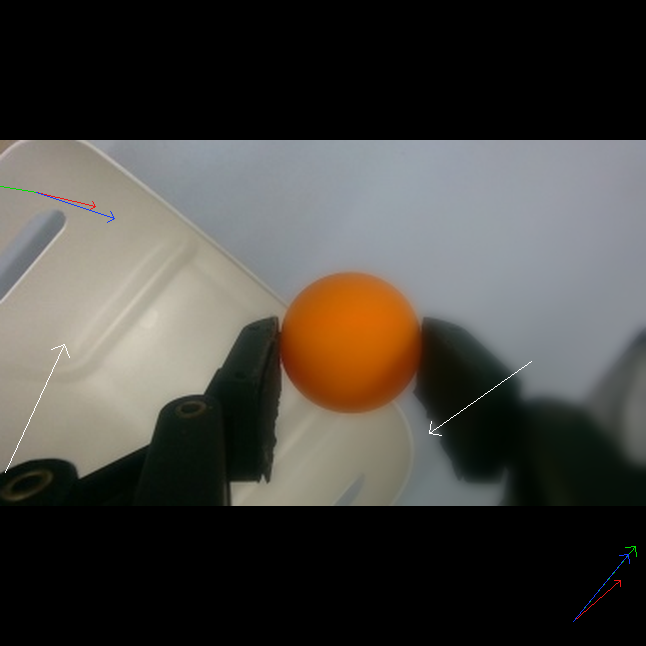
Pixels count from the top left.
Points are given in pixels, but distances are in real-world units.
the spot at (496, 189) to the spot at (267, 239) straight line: 21 cm
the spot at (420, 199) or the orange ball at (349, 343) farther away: the spot at (420, 199)
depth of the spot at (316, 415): 32 cm
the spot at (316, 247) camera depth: 33 cm
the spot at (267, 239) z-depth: 33 cm
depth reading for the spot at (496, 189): 32 cm
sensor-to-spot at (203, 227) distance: 34 cm
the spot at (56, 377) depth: 30 cm
